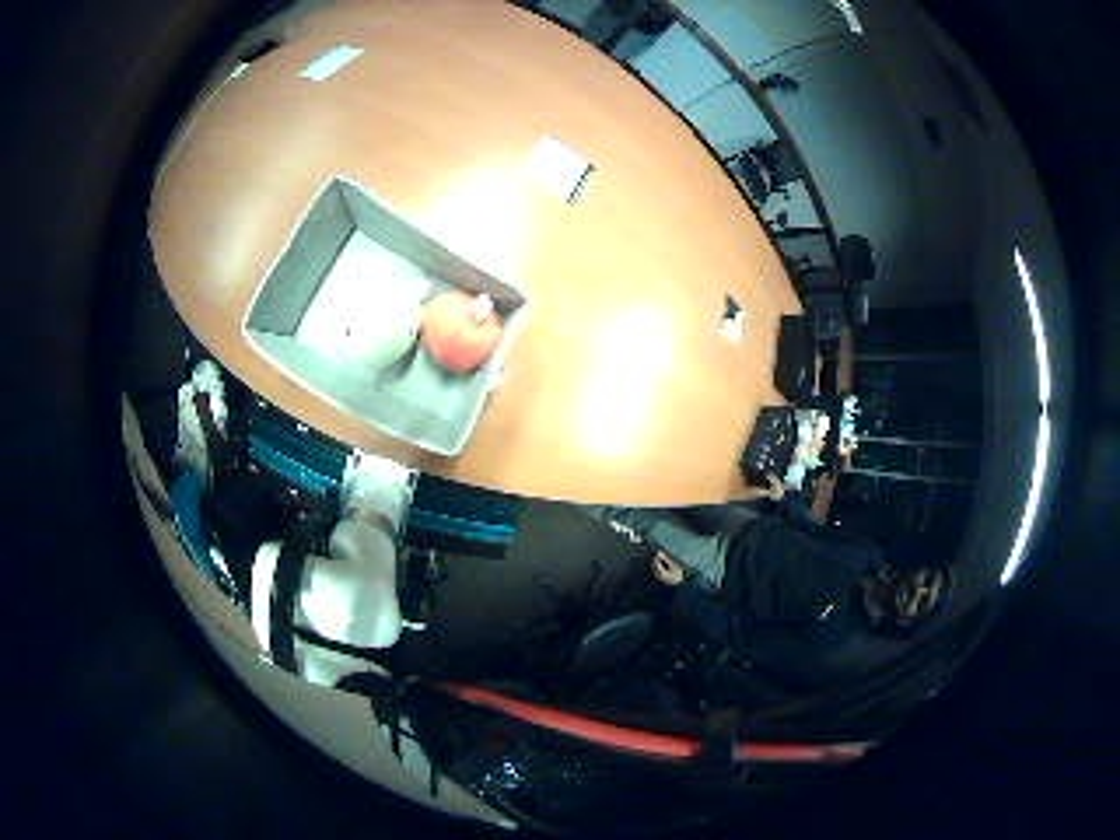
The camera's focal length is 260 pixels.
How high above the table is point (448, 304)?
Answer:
~9.0 cm
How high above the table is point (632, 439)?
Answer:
~0.0 cm
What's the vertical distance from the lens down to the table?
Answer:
~50.1 cm
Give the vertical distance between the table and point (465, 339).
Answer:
~10.4 cm
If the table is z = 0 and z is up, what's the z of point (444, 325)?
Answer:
~9.5 cm
